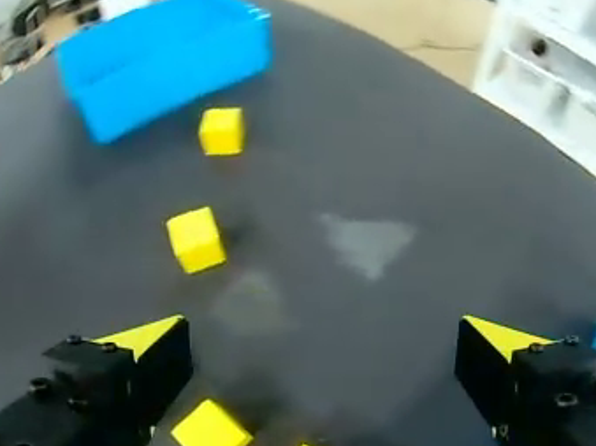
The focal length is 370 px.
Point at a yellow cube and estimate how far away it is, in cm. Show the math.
Pixel: (218, 130)
Edges: (222, 107), (222, 155)
Size in the image = 155 - 107 = 48 px
Actual size: about 4.3 cm
Distance = focal length * actual size / size in the image = 370 * 4.3 / 48 = 33.1 cm
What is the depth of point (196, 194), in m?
0.297
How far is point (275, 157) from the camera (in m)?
0.329
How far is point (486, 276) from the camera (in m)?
0.262
